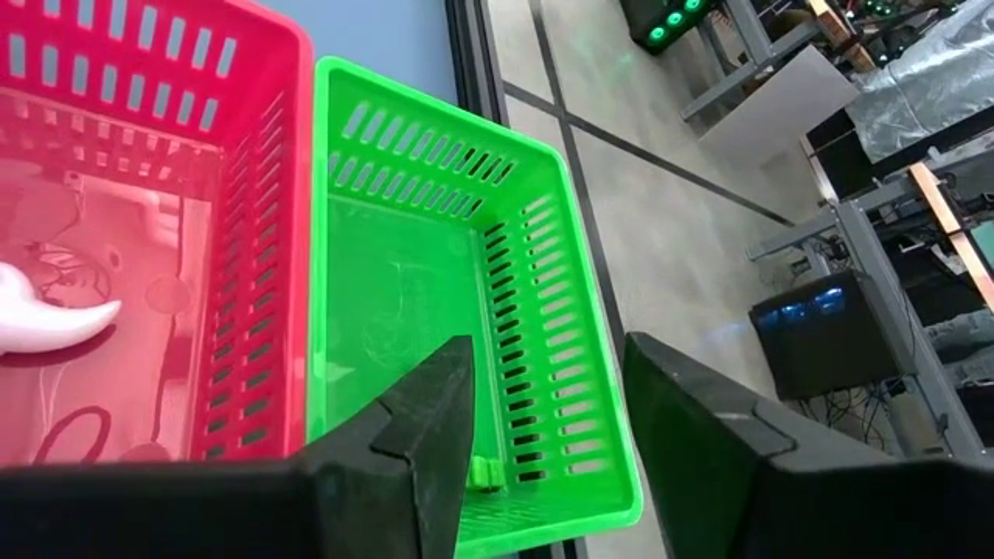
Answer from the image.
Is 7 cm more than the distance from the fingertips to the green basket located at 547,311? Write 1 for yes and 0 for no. 0
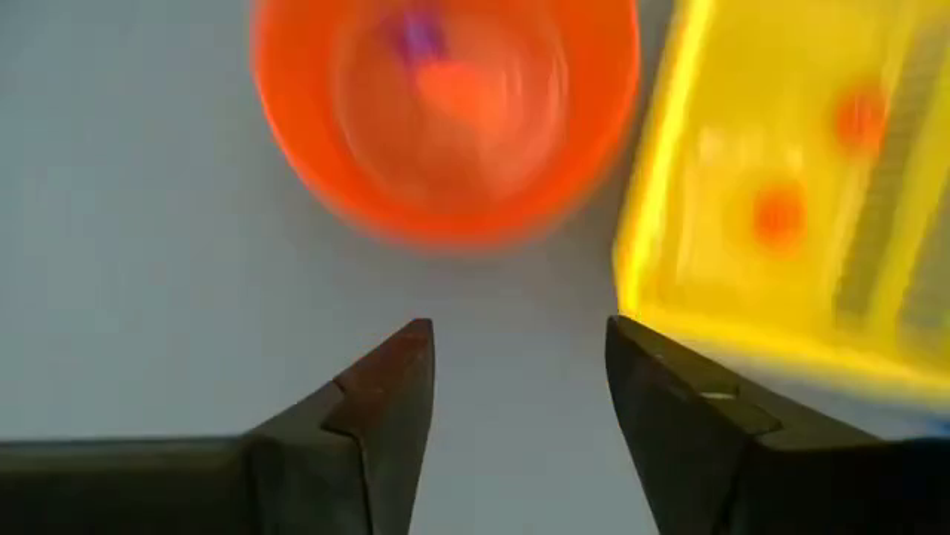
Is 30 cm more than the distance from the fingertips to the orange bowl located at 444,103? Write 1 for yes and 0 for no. 1
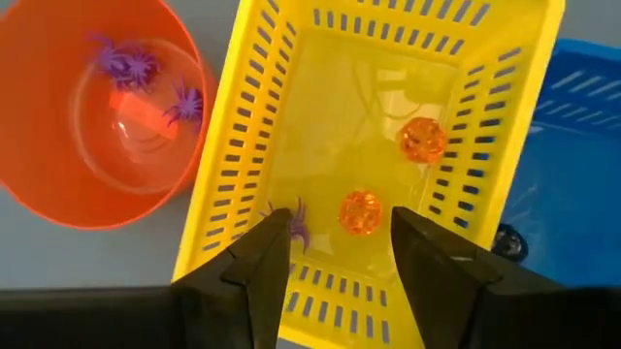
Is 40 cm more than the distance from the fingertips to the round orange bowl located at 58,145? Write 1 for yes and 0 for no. 1
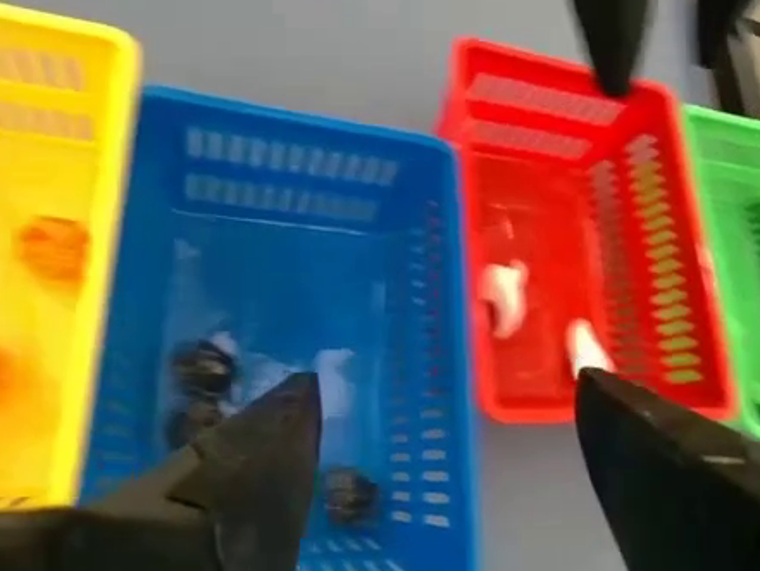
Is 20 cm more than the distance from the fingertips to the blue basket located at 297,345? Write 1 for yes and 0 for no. 1
